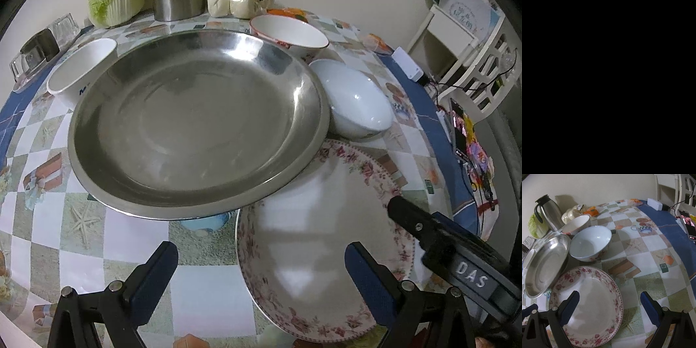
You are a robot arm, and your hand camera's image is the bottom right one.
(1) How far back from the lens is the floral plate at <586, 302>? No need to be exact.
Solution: 16 cm
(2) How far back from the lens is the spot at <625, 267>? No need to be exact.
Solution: 19 cm
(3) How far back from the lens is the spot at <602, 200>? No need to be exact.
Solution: 46 cm
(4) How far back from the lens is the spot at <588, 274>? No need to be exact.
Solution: 18 cm
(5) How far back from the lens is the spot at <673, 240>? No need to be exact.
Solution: 21 cm
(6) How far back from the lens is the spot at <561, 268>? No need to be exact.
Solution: 16 cm
